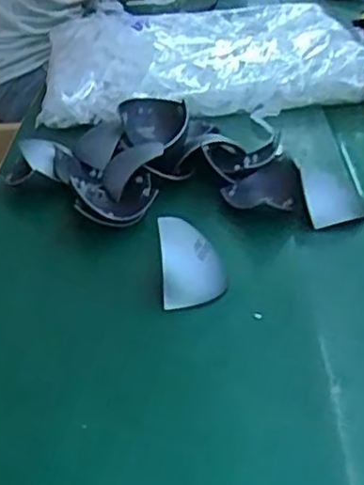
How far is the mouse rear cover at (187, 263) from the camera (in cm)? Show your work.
Edges: (178, 217), (178, 310)
True span ≈ 5.8 cm
Span in the image = 310 - 217 = 93 px
Focal length ≈ 650 px
Depth = focal length · true span / span in the image = 650 · 5.8 / 93 = 40.5 cm
